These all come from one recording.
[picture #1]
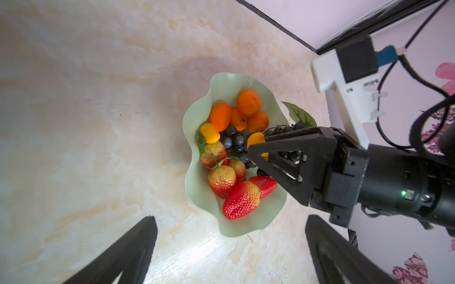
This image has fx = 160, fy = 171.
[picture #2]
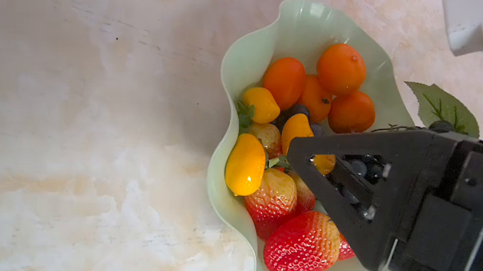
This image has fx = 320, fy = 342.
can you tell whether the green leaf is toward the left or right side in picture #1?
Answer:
Right
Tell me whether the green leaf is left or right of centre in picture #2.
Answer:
Right
